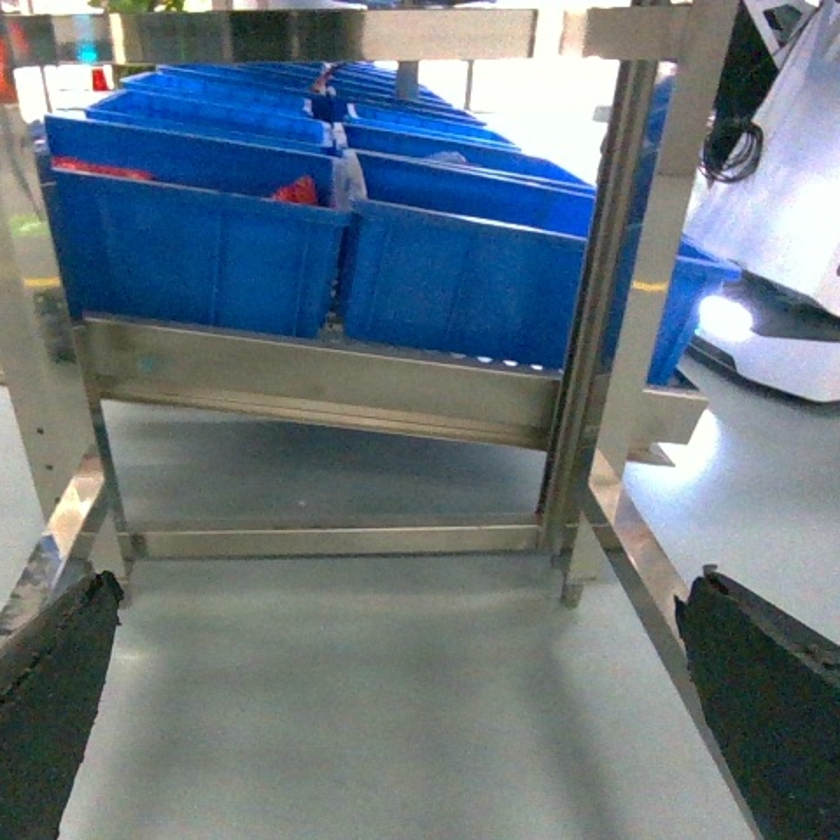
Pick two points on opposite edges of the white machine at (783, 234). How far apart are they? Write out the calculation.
Actual size: about 66.2 cm
Opposite edges: (783, 65), (783, 391)
Apparent size = 391 - 65 = 326 px
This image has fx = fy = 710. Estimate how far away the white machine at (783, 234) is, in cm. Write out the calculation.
Distance from the camera = focal length * actual size / apparent size = 710 * 66.2 / 326 = 144.2 cm
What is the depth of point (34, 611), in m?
0.60
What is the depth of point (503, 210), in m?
1.13
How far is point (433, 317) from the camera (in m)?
0.87
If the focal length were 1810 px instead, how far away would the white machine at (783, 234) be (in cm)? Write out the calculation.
Distance from the camera = focal length * actual size / apparent size = 1810 * 66.2 / 326 = 367.6 cm
